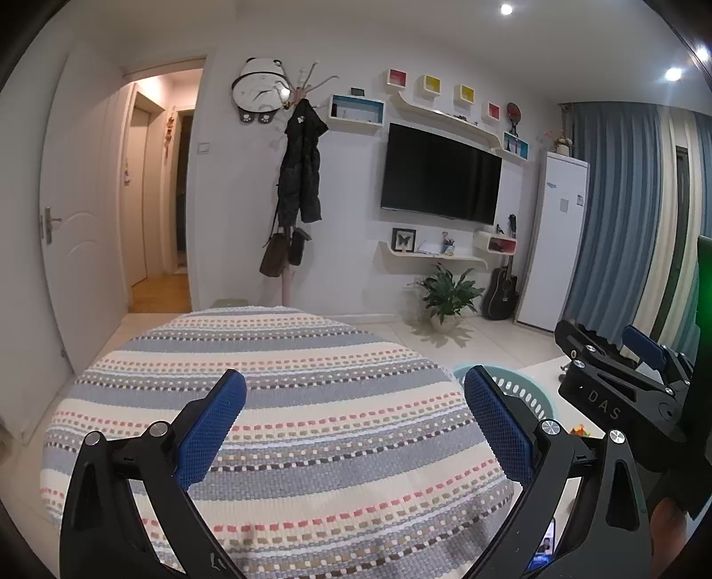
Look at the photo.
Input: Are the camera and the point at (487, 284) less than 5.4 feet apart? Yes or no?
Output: no
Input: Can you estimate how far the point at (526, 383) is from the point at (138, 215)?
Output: As the crow flies, the point at (138, 215) to the point at (526, 383) is 11.6 feet.
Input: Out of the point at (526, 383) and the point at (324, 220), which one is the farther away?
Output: Of the point at (526, 383) and the point at (324, 220), the one sitting further away is the point at (324, 220).
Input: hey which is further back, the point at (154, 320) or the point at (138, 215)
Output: Out of the point at (154, 320) and the point at (138, 215), the one further from the camera is the point at (138, 215).
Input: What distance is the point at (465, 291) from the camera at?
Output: The distance between the camera and the point at (465, 291) comes out to 6.2 feet.
